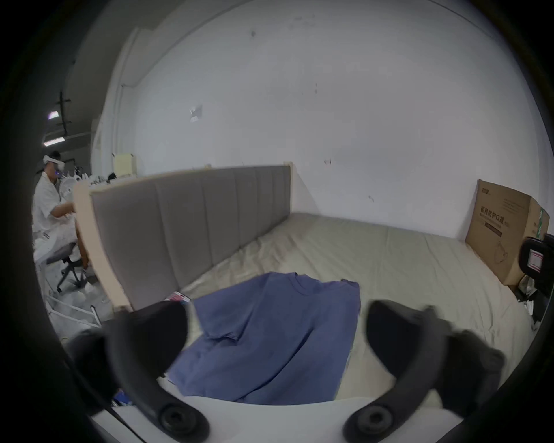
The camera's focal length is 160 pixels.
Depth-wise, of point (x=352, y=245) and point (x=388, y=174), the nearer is point (x=352, y=245).
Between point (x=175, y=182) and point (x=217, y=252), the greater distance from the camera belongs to point (x=217, y=252).
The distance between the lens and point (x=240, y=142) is 1281 mm.
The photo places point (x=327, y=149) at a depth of 1031 mm.
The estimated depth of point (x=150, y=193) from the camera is 316 mm.
